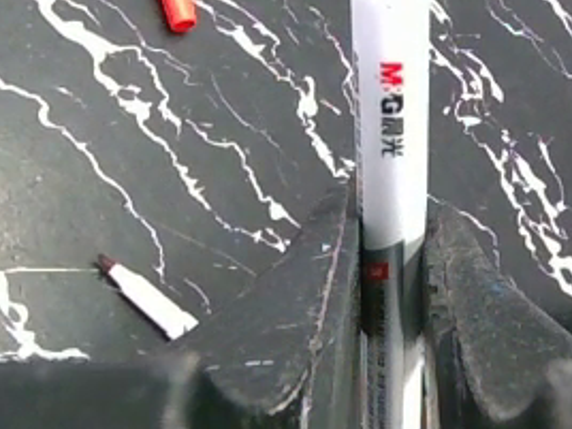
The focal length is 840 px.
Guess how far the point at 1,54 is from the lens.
Its depth is about 0.314 m.
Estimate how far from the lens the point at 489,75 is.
0.454 m from the camera.
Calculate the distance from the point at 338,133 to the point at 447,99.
That's roughly 0.079 m.
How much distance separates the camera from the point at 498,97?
It's roughly 0.451 m from the lens.
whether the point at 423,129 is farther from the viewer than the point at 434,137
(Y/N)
N
